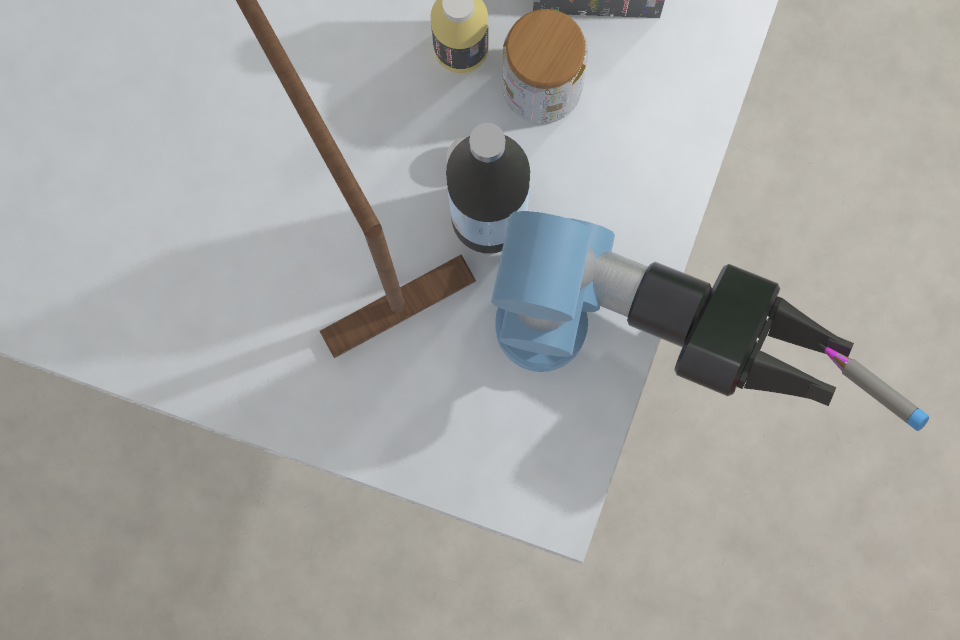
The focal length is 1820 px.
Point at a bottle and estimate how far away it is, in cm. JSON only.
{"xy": [460, 34], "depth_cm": 174.4}
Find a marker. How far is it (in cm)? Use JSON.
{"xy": [878, 389], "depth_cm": 168.2}
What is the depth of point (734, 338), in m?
1.680
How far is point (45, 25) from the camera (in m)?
1.861
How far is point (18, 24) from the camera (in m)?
1.861
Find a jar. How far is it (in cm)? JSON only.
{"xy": [544, 66], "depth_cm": 171.3}
